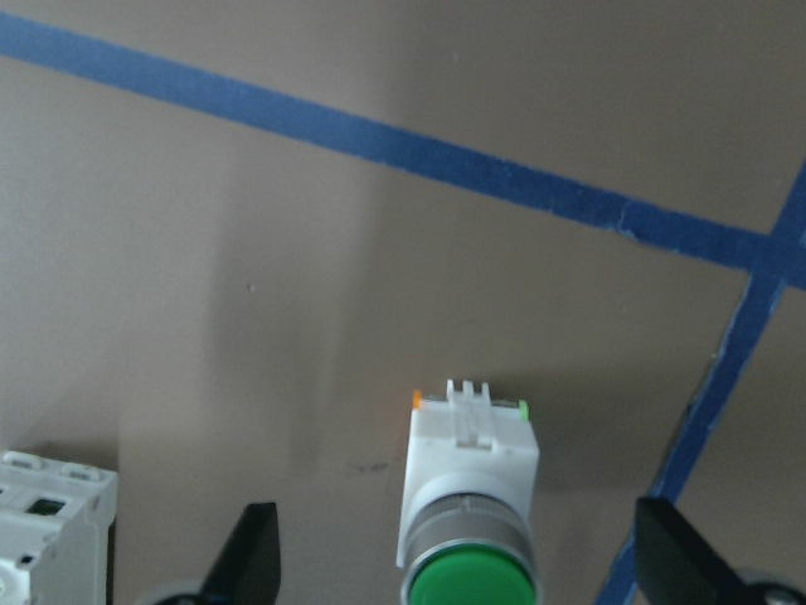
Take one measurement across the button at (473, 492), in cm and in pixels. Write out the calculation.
Physical span ≈ 2.9 cm
Edge pixels: (403, 492), (533, 492)
Apparent span = 533 - 403 = 130 px
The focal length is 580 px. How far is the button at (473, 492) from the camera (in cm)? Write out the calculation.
Distance = focal length · physical span / apparent span = 580 · 2.9 / 130 = 12.9 cm
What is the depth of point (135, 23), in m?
0.14
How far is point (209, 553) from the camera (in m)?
0.18
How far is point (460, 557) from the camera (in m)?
0.11
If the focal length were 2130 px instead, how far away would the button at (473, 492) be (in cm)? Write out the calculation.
Distance = focal length · physical span / apparent span = 2130 · 2.9 / 130 = 47.5 cm
